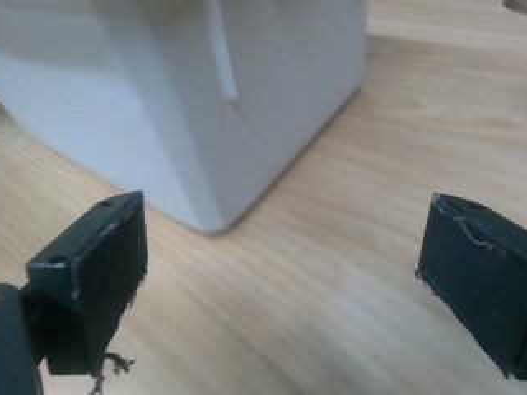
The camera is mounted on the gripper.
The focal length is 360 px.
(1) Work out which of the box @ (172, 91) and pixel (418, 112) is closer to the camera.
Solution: Between the box @ (172, 91) and pixel (418, 112), the one closer to the camera is the box @ (172, 91).
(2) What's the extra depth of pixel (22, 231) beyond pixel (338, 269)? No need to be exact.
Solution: The depth of pixel (22, 231) exceeds that of pixel (338, 269) by 2 inches.
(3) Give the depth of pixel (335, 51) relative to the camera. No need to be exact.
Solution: The depth of pixel (335, 51) is 8 inches.
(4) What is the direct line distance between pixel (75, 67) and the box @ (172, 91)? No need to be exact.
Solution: The actual distance between pixel (75, 67) and the box @ (172, 91) is close to 2 inches.
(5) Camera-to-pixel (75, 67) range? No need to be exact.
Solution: Pixel (75, 67) sits 5 inches from the camera.
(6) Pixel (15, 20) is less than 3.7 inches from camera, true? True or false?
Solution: false
